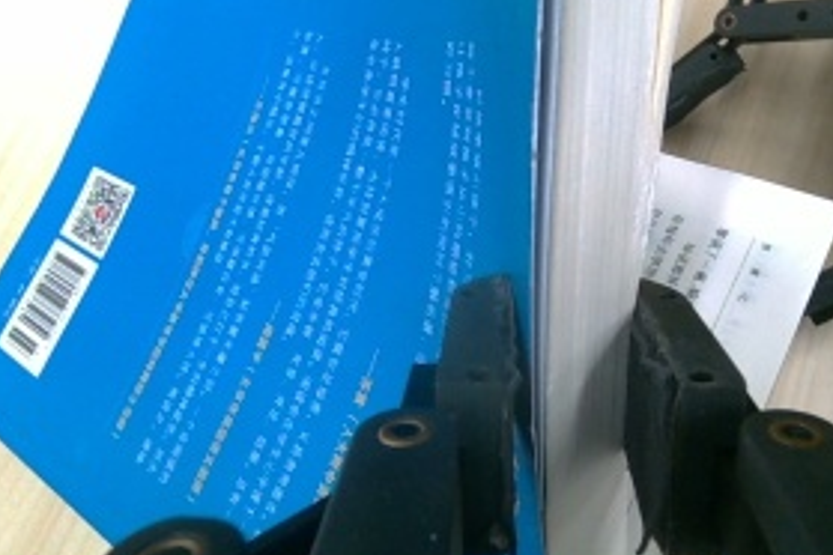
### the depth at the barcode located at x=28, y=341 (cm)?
24.5 centimeters.

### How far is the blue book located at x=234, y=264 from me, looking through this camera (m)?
Depth: 0.219 meters.

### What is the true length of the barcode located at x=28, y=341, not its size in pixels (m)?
About 0.046 meters.

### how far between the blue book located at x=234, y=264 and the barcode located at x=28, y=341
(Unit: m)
approx 0.098 meters

